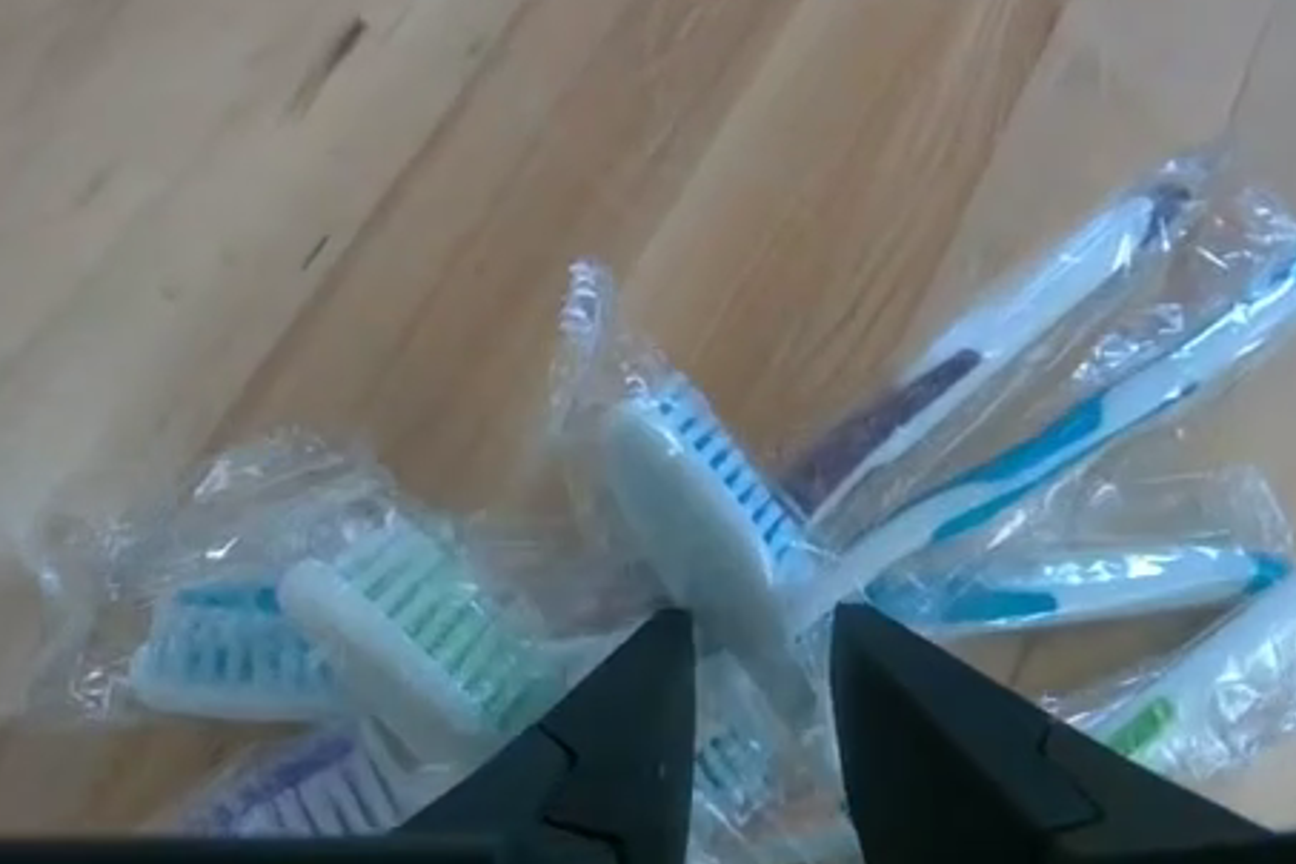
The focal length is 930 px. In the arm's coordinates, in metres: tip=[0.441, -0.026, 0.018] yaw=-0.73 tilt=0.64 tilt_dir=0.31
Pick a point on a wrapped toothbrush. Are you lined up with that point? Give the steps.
Wrapped toothbrush: at (688, 519)
Going straight down, the gripper lands at: (759, 642)
Offset right in the picture ≈ -0.010 m
Offset up in the picture ≈ 0.015 m
Picture right, in the arm's axes = (cos(yaw), sin(yaw)) = (cos(-0.73), sin(-0.73)) = (0.745, -0.667)
Picture up, in the arm's axes = (-sin(yaw), cos(yaw)) = (0.667, 0.745)
Move = offset right × picture right + offset up × picture up = -0.010 × (0.745, -0.667) + 0.015 × (0.667, 0.745) = (0.003, 0.018) m
New position = tip + move = (0.441, -0.026) + (0.003, 0.018) = (0.444, -0.008) m
Distance to move = √(0.003² + 0.018²) = 0.018 m
Lined up (within 0.02 m)? 0.018 < 0.02, so yes
